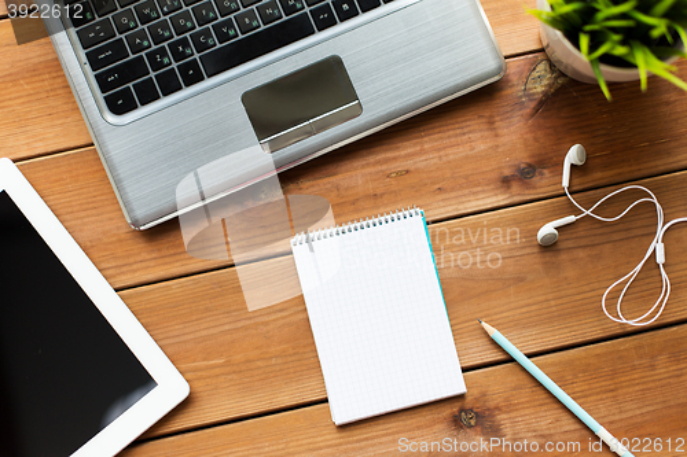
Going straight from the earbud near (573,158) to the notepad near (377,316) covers 20.1 cm.
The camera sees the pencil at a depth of 45.1 cm.
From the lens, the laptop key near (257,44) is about 44.2 cm away.
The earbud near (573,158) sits 46.3 cm from the camera.
